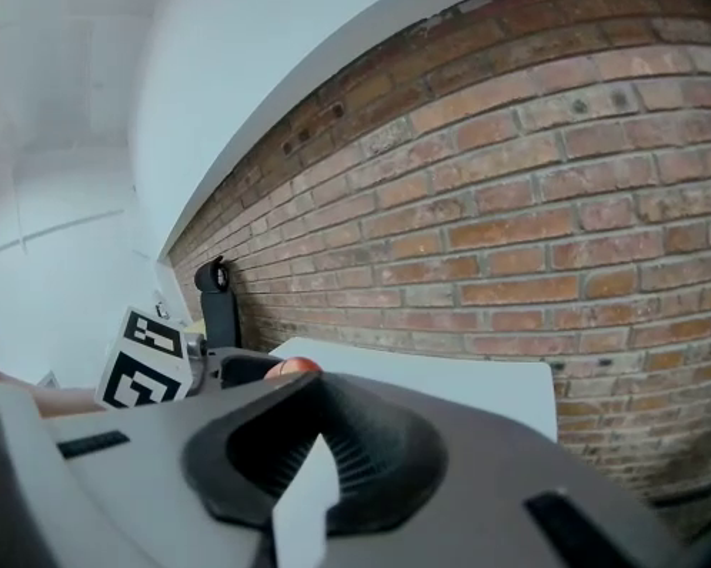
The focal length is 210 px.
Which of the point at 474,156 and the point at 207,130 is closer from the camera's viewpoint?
the point at 474,156

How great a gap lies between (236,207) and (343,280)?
549 mm

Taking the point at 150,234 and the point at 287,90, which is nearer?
the point at 287,90

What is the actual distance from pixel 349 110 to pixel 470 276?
16.96 inches

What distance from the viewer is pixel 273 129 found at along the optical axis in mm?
506

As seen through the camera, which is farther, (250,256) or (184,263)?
(184,263)

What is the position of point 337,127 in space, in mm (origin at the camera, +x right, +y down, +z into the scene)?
(-34, -355, 420)

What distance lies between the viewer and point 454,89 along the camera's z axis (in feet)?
0.92

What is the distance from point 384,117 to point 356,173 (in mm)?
132

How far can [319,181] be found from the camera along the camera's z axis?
0.50m

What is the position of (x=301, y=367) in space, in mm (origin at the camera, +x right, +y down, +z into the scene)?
(-56, 90, 219)

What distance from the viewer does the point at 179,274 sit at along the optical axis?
5.410 feet

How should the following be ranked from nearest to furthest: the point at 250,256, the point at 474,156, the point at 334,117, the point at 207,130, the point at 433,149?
the point at 474,156 → the point at 433,149 → the point at 334,117 → the point at 207,130 → the point at 250,256

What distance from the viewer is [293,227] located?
0.61 meters

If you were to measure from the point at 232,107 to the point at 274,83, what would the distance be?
0.17m

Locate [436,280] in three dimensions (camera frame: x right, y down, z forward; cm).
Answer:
(16.8, -0.6, 44.1)

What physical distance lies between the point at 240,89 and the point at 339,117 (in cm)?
24.8

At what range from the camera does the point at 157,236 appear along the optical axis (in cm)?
125.0

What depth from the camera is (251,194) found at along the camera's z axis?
0.66 metres

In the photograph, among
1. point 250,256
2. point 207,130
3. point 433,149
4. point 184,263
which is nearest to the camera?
point 433,149

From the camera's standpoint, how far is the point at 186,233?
1.18 metres

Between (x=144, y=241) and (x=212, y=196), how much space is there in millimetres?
1663

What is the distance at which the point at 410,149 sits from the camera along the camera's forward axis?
368mm
